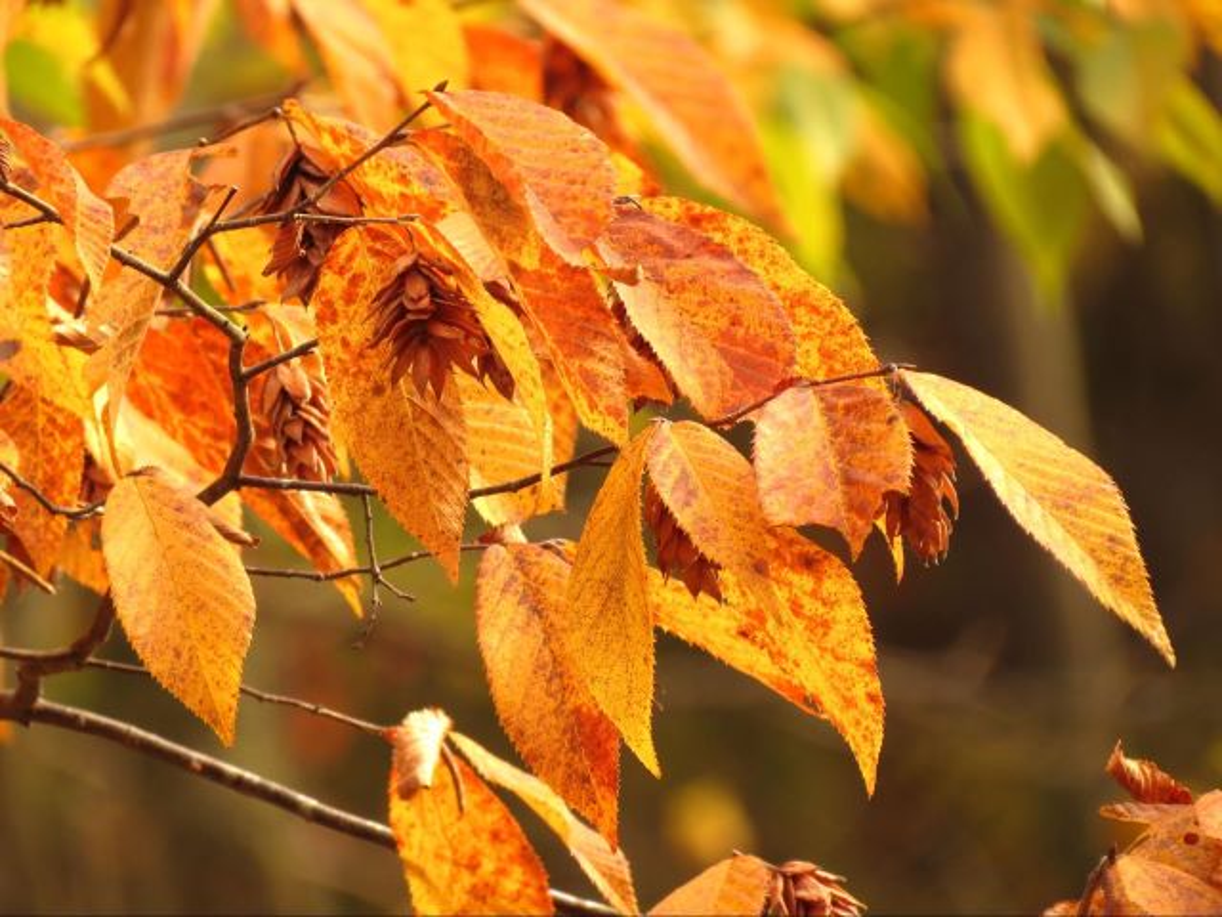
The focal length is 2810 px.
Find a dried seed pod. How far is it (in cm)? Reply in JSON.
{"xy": [925, 491], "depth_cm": 65.4}
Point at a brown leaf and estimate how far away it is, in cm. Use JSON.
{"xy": [545, 679], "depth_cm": 69.3}
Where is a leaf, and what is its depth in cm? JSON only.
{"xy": [388, 411], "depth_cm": 67.2}
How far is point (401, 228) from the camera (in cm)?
67.3
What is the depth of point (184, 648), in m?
0.663
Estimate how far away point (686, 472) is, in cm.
64.2
